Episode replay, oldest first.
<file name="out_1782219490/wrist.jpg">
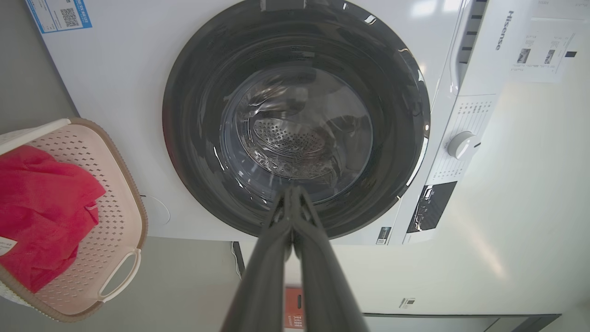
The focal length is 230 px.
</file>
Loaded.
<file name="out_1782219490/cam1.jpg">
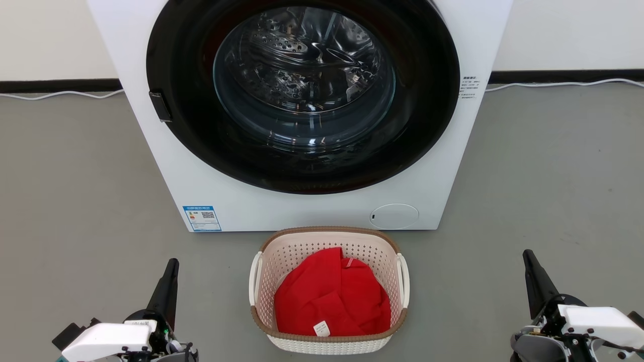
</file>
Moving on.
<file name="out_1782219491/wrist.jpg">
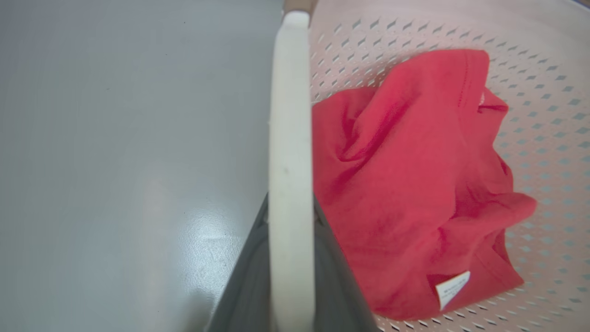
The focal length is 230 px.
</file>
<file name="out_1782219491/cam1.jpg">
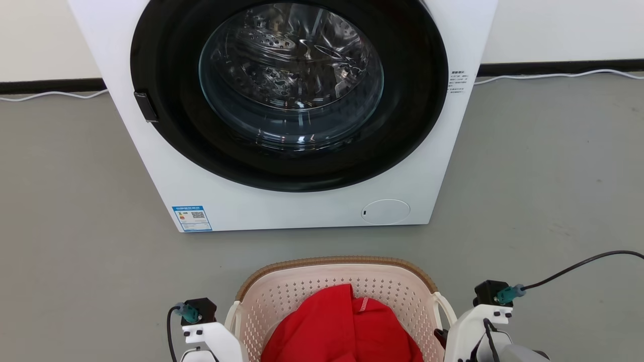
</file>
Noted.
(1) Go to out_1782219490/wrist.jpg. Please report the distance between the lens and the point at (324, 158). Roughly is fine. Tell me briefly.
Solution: The point at (324, 158) sits 19 inches from the camera.
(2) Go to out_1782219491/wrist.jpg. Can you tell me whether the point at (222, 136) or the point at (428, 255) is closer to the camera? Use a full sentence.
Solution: Of the point at (222, 136) and the point at (428, 255), the camera is closer to the point at (428, 255).
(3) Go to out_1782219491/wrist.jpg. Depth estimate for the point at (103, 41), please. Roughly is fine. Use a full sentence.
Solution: As far as I can tell, the point at (103, 41) is 7 inches from the camera.
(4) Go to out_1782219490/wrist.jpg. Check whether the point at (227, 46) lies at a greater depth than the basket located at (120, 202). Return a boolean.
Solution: false
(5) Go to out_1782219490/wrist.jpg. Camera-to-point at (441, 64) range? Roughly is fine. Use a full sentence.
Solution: Seen from the camera, the point at (441, 64) lies at a depth of 14 inches.
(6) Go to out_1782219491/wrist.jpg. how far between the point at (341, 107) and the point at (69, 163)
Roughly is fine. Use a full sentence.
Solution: The distance from the point at (341, 107) to the point at (69, 163) is 8 inches.
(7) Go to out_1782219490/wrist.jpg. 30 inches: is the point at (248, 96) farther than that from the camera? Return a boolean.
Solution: false
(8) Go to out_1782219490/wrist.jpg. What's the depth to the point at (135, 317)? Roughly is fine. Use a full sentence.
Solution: In camera coordinates, the point at (135, 317) has a depth of 25 inches.
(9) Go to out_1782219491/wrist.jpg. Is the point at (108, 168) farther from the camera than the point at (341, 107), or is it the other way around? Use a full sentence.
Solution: Comparing the point at (341, 107) and the point at (108, 168), the more distant object is the point at (108, 168).
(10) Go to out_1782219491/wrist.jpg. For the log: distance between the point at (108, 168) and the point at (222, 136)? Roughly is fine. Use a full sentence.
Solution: Measured in 3D, the distance from the point at (108, 168) to the point at (222, 136) is 4 inches.
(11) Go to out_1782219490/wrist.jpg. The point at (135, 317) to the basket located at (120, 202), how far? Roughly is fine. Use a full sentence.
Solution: The point at (135, 317) and the basket located at (120, 202) are 17 inches apart.
